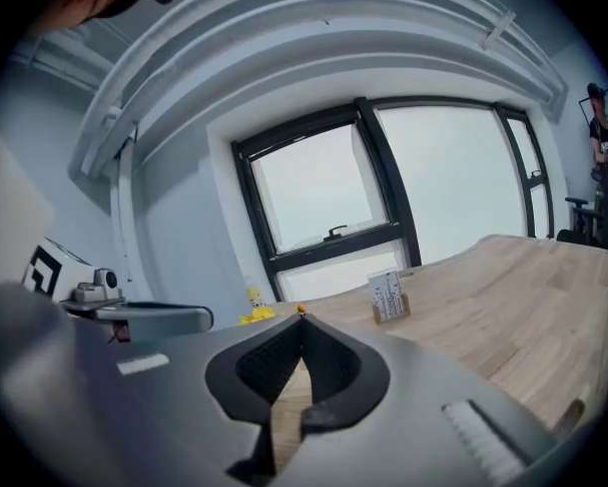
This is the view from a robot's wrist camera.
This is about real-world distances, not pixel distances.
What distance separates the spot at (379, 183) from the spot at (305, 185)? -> approx. 0.474 metres
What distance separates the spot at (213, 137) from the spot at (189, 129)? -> approx. 0.203 metres
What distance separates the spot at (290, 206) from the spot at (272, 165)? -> approx. 0.319 metres
